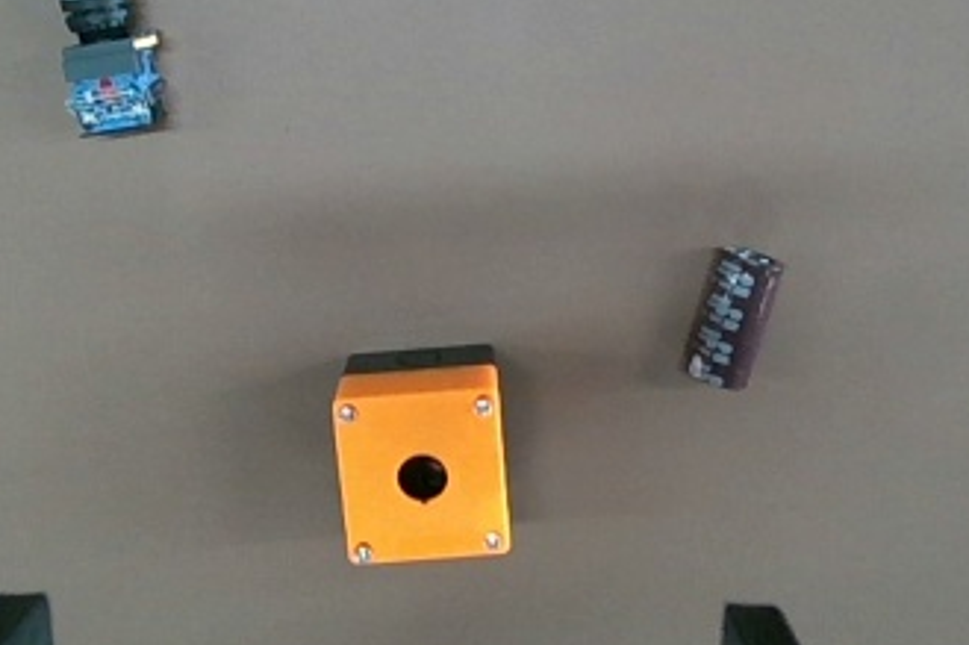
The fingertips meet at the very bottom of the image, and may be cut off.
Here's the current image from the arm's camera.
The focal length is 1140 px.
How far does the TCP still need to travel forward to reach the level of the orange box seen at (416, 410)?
approximately 32.4 cm

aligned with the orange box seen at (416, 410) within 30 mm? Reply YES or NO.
NO

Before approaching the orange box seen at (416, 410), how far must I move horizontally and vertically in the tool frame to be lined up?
left by 1.0 cm, down by 6.2 cm

